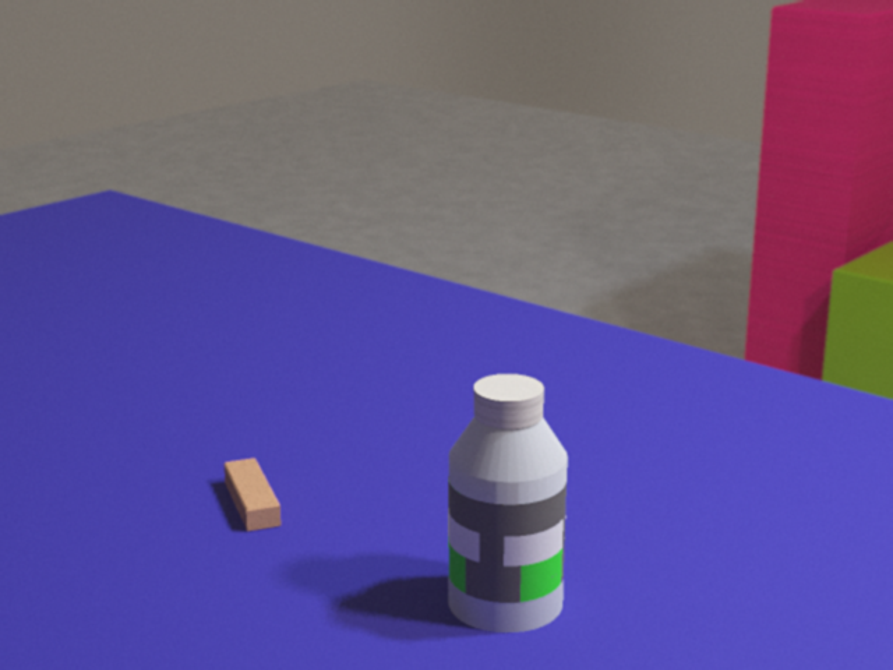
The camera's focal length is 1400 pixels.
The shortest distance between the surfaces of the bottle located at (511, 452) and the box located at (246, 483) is 0.106 meters.
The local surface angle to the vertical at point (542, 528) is 0 deg.
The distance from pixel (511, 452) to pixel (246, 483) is 0.189 meters.
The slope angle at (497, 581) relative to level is 90 deg.
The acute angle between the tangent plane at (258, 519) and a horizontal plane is 90 deg.
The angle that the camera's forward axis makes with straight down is 70 deg.
